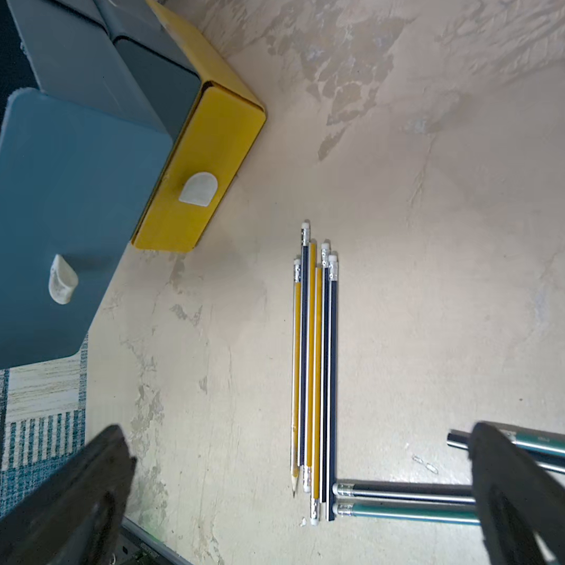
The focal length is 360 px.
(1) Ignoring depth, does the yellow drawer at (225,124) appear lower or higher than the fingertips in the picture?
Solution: higher
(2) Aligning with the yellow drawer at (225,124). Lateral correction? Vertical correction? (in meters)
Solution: 0.072 m left, then 0.033 m up
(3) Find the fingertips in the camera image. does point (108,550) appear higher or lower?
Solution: lower
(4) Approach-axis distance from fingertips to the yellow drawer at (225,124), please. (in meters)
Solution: 0.287 m
